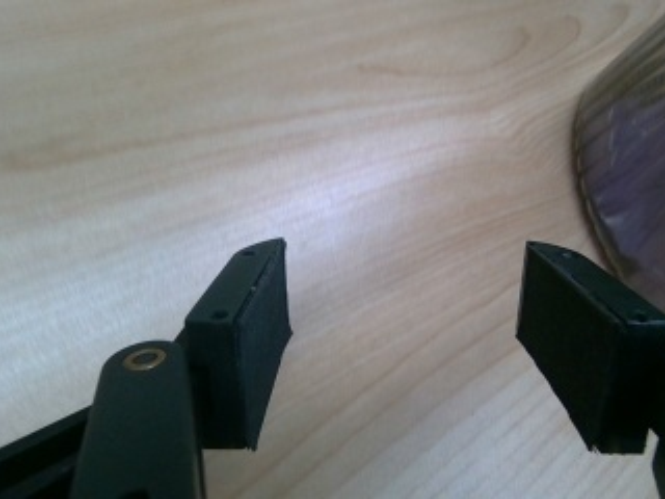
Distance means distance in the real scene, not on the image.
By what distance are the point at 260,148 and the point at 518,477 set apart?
13.2 cm

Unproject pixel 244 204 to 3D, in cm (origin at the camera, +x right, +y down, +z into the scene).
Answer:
(-2.7, -1.4, 14.0)

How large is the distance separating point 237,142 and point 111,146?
3.6 centimetres

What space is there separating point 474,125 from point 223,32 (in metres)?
0.101

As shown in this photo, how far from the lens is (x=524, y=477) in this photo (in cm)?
13.7

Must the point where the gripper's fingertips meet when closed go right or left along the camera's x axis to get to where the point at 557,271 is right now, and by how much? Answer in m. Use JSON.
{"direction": "right", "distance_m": 0.025}

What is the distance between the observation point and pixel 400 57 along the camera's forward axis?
0.179 metres

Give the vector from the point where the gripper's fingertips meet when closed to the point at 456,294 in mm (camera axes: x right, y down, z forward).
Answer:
(24, 8, 39)

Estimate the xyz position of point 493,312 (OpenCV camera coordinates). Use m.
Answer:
(0.056, 0.022, 0.153)

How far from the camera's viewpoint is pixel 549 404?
0.147 m

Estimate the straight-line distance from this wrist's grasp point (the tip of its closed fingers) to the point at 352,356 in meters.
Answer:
0.034

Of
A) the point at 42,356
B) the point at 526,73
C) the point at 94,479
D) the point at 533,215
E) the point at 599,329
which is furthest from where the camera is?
the point at 526,73

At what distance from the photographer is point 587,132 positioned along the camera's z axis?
0.186 metres

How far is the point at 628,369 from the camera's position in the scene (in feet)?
0.219

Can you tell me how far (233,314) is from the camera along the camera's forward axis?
7.3 cm

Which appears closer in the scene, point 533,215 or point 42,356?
point 42,356

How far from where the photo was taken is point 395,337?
140mm

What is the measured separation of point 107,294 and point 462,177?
124 millimetres

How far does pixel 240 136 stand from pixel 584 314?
113mm

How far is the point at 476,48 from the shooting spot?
0.640 ft

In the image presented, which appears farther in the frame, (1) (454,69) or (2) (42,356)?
(1) (454,69)

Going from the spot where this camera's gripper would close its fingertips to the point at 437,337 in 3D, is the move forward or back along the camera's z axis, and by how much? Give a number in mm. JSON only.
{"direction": "forward", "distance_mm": 31}

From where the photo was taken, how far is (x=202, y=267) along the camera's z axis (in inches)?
5.11

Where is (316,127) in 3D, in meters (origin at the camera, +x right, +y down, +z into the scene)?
(-0.005, -0.042, 0.157)

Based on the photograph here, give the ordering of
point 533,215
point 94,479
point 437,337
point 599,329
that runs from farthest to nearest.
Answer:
point 533,215, point 437,337, point 599,329, point 94,479

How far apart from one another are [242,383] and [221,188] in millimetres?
80
